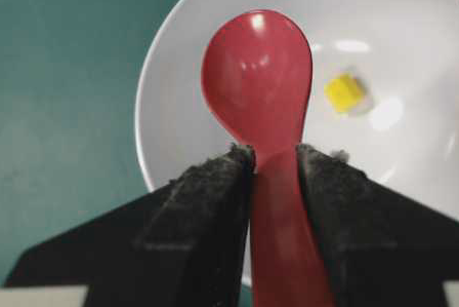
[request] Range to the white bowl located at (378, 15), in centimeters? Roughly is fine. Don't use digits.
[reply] thirty-one centimetres
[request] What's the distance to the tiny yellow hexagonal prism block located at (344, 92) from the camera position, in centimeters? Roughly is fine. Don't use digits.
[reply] thirty-two centimetres
